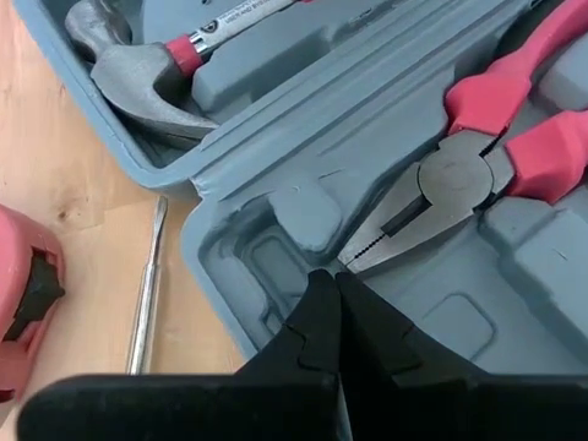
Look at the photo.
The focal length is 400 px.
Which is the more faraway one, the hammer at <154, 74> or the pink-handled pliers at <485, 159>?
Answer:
hammer
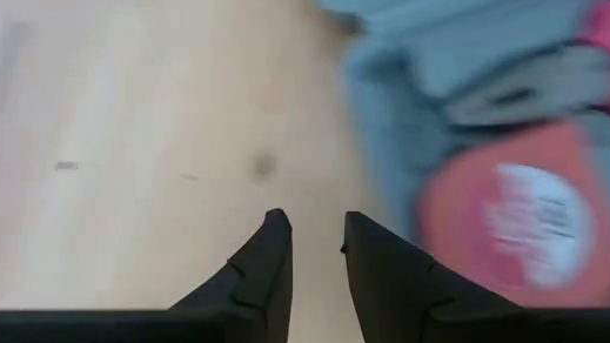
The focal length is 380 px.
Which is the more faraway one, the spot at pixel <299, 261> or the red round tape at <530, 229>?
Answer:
spot at pixel <299, 261>
